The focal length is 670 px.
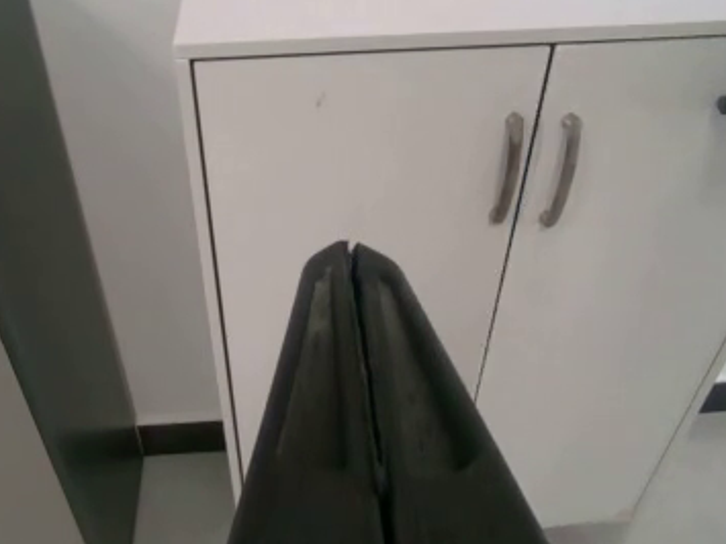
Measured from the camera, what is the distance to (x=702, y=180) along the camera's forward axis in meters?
0.557

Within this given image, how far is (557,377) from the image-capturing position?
67.4cm

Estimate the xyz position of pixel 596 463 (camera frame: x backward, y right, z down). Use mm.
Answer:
(-771, 260, 216)

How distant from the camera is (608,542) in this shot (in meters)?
0.888

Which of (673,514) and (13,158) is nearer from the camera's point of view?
(13,158)

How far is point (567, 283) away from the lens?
23.61 inches

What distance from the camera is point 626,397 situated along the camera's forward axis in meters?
0.707

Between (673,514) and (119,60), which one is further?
(673,514)

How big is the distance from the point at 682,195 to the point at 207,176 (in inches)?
14.80

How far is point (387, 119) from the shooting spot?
0.481 metres

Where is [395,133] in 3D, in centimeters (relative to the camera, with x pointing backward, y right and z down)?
(-48.8, 2.2, -9.9)

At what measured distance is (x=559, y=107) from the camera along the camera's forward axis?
49.7cm

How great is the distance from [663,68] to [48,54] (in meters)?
0.560

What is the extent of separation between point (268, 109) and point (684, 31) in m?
0.289

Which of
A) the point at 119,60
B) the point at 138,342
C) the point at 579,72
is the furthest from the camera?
the point at 138,342

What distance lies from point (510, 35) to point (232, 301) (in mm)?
290

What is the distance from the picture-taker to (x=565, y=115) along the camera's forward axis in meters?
0.501

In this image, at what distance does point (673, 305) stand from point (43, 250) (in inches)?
23.64

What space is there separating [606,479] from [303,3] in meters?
0.624

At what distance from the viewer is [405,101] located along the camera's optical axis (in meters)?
0.475

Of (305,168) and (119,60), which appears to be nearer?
(305,168)

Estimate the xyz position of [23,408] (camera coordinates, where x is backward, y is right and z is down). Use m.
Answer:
(-0.593, -0.319, 0.128)

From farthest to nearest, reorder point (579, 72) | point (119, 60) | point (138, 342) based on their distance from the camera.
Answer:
point (138, 342)
point (119, 60)
point (579, 72)
